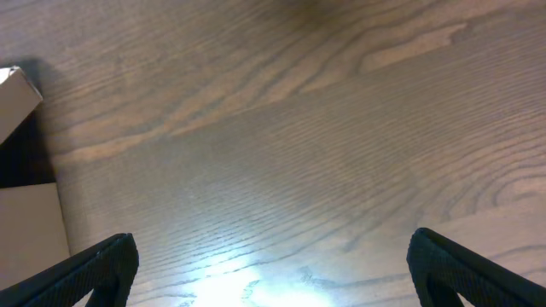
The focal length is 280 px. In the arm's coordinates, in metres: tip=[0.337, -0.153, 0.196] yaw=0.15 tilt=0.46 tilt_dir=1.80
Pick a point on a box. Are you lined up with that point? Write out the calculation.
Box: pixel (32, 234)
Going straight down, the gripper lands at: (278, 189)
Offset right in the picture ≈ -0.244 m
Offset up in the picture ≈ -0.045 m
Picture right, in the arm's axes = (cos(yaw), sin(yaw)) = (cos(0.15), sin(0.15)) = (0.989, 0.149)
Picture up, in the arm's axes = (-sin(yaw), cos(yaw)) = (-0.149, 0.989)
Move = offset right × picture right + offset up × picture up = -0.244 × (0.989, 0.149) + (-0.045) × (-0.149, 0.989) = (-0.235, -0.081) m
Goal = tip + move = (0.337, -0.153) + (-0.235, -0.081) = (0.102, -0.234) m
Distance to move = √((-0.235)² + (-0.081)²) = 0.249 m
Lined up (within 0.02 m)? 0.249 ≥ 0.02, so no
